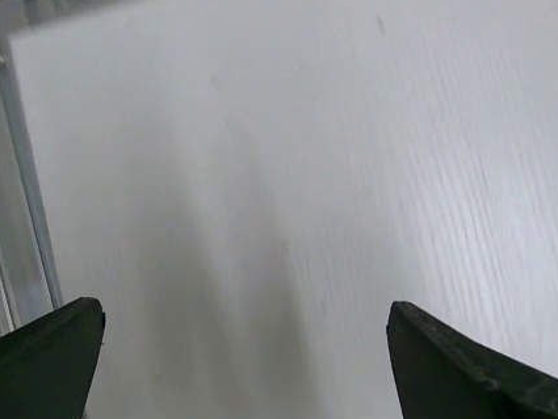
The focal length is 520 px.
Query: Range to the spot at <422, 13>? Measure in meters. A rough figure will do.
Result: 0.28m
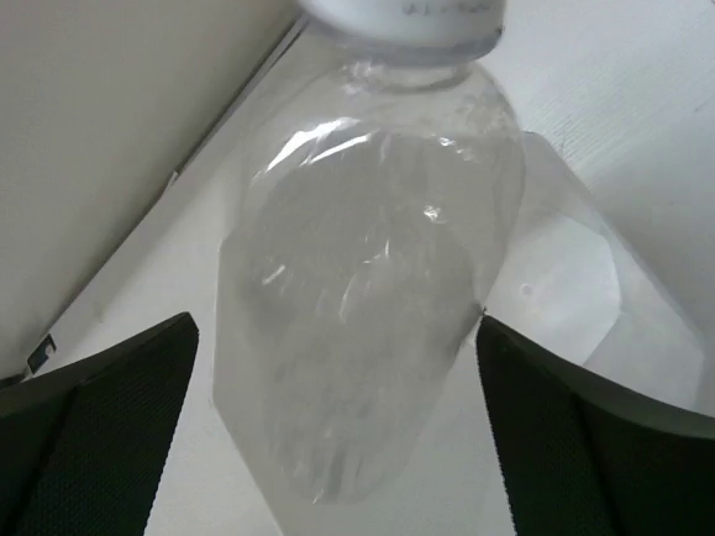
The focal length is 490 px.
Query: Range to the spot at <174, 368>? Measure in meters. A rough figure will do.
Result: 0.13m
